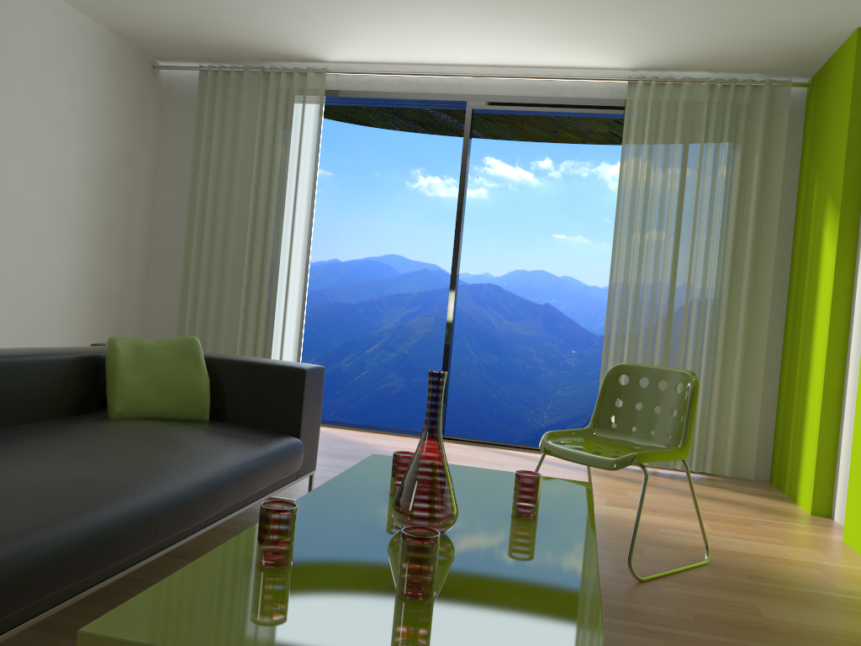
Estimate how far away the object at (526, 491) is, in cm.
210.3
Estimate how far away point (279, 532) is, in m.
1.50
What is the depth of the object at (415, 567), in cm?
143.8
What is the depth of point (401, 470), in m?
2.19
